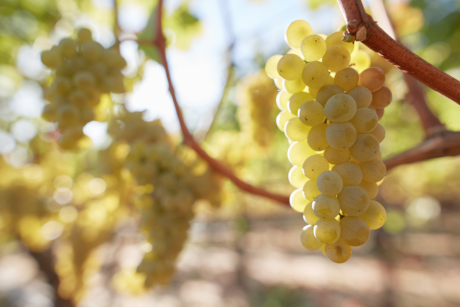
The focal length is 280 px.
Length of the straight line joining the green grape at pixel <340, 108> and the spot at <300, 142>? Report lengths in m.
0.039 metres
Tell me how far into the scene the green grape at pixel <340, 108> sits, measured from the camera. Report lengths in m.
0.142 metres
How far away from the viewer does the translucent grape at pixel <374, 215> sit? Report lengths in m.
0.147 metres
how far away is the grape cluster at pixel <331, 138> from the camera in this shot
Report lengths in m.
0.146 metres
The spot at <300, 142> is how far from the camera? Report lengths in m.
0.176 metres
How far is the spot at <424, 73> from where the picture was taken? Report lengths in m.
0.126 metres
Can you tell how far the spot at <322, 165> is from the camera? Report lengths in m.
0.158 metres
